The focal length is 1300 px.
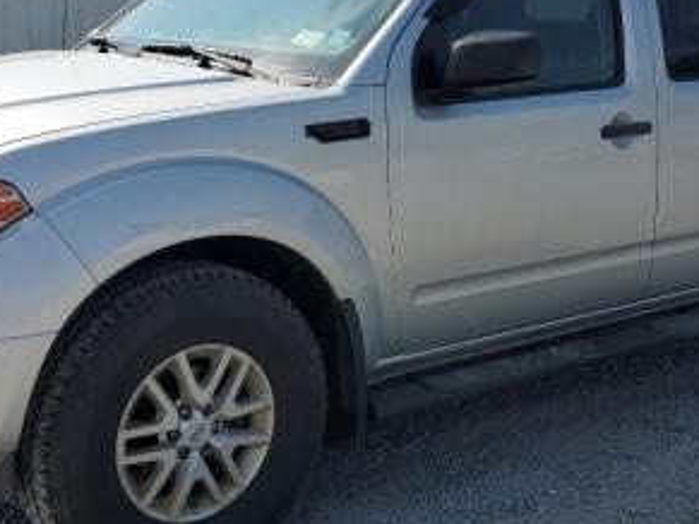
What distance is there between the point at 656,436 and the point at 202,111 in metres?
2.25

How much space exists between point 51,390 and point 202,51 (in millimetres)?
1455

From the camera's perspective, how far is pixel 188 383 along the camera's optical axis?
139 inches

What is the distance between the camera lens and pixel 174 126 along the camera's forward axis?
3561 millimetres

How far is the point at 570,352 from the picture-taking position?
4.62 m

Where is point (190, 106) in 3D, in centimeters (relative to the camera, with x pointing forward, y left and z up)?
(368, 44, 44)

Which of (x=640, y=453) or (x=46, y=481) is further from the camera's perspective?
(x=640, y=453)

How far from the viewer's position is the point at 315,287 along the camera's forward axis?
391cm

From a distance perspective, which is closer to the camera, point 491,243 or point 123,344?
point 123,344

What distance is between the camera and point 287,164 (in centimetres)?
374

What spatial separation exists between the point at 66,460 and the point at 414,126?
1.45m

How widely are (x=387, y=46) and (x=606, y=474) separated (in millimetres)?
1676

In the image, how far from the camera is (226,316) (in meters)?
3.56

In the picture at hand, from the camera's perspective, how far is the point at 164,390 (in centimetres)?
354

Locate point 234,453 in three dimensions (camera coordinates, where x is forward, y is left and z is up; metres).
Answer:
(3.70, 0.32, -0.54)

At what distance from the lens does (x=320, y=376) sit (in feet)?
12.5

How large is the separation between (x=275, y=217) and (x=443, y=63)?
80 cm

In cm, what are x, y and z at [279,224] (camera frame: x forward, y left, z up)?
(369, 20, 11)

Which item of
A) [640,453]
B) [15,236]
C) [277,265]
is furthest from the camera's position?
[640,453]

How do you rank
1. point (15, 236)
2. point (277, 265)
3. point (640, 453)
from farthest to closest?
1. point (640, 453)
2. point (277, 265)
3. point (15, 236)

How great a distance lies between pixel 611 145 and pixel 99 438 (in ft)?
6.96

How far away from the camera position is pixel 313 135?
379 cm

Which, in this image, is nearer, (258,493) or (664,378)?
(258,493)
